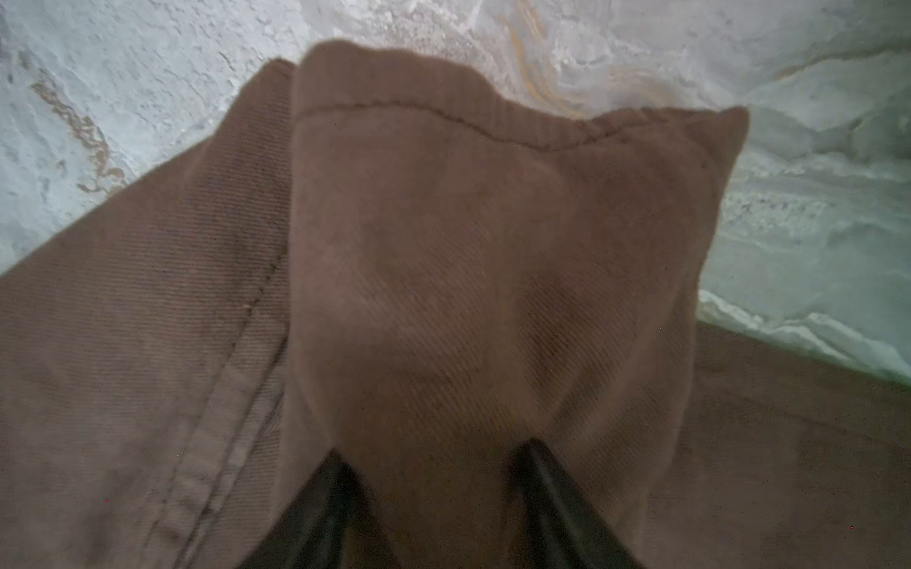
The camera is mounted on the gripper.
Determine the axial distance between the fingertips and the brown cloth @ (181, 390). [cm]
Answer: 1.6cm
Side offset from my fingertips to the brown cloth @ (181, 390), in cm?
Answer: Left by 7.9cm
